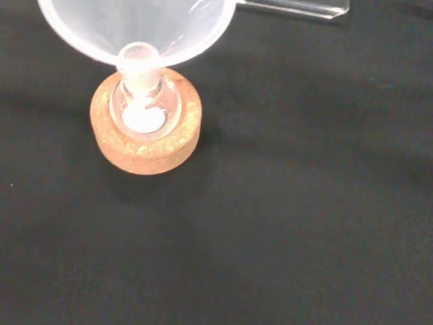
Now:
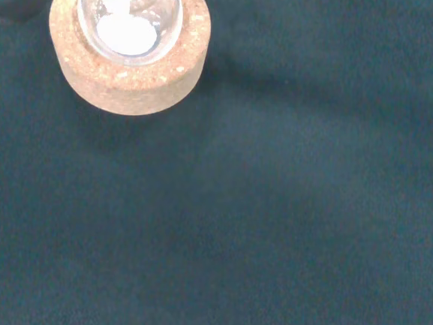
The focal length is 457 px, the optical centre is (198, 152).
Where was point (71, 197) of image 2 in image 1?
[111, 236]
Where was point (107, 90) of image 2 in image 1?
[132, 159]
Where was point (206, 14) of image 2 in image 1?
[198, 101]
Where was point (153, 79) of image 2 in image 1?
[163, 149]
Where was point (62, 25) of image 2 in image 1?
[99, 117]
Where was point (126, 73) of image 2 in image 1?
[145, 146]
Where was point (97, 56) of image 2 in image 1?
[124, 136]
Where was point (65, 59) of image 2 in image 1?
[103, 141]
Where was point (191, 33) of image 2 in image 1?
[188, 115]
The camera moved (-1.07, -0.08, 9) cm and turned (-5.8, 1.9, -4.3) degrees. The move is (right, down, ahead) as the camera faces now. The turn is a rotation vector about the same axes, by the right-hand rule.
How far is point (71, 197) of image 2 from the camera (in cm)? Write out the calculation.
Same point in image 1: (111, 236)
Lens distortion: small
Without the rotation = (111, 236) rotated by (5.8, -1.9, 4.3) degrees = (92, 182)
Shift in x = 92 - 71 = 21 px
Pixels from centre = 92 - 198 = -106 px
Depth = (focal length * move right - pixels from centre * move ahead) / shift = (457 * (-1.07) - (-106) * 9) / 21 = (-488.99 - (-954)) / 21 = 465.01 / 21 = 22.1 cm
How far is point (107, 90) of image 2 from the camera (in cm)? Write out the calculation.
Same point in image 1: (132, 159)
Lens distortion: small
Without the rotation = (132, 159) rotated by (5.8, -1.9, 4.3) degrees = (118, 107)
Shift in y = 107 - 90 = 17 px
Pixels from centre = 107 - 152 = -45 px
Depth = (focal length * move down - pixels from centre * move ahead) / shift = (457 * (-0.08) - (-45) * 9) / 17 = (-36.56 - (-405)) / 17 = 368.44 / 17 = 21.7 cm
